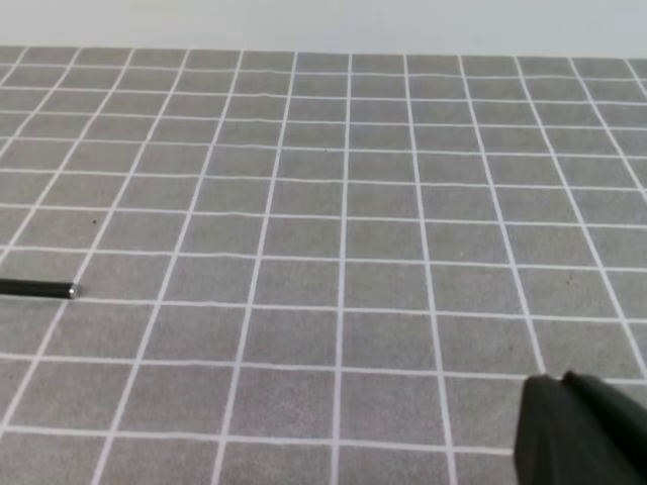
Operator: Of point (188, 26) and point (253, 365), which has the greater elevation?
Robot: point (188, 26)
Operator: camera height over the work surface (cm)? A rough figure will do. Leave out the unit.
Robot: 24
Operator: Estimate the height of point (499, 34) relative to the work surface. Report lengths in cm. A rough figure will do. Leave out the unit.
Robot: 2
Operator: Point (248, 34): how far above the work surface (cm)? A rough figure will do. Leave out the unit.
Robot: 2
